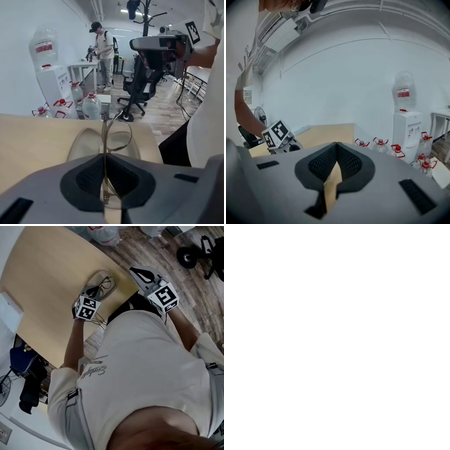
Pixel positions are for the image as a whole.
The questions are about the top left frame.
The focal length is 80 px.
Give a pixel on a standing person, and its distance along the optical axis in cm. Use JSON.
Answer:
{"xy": [103, 54], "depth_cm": 152.1}

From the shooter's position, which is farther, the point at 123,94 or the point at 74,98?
the point at 123,94

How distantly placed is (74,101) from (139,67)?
44.64 inches

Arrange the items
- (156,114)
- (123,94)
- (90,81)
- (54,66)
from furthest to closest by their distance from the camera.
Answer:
(90,81)
(123,94)
(156,114)
(54,66)

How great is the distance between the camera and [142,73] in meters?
0.876

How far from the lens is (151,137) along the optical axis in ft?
0.793

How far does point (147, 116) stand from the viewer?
148.0 cm

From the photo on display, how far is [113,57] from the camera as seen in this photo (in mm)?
1628

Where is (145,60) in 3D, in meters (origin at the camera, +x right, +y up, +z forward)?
(0.094, 0.139, 0.180)

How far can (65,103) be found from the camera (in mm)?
781

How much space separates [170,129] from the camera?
1.261 metres

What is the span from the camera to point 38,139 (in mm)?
180

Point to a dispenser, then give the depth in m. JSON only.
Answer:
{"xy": [53, 85], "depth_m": 0.730}

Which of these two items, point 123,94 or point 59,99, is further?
point 123,94

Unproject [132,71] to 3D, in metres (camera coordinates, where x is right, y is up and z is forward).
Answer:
(1.103, 2.160, 3.819)

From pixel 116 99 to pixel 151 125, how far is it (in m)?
0.953

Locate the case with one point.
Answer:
(83, 143)

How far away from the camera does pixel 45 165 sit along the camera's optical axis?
0.433 ft

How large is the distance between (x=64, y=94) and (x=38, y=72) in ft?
1.431

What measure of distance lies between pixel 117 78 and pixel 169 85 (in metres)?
2.427
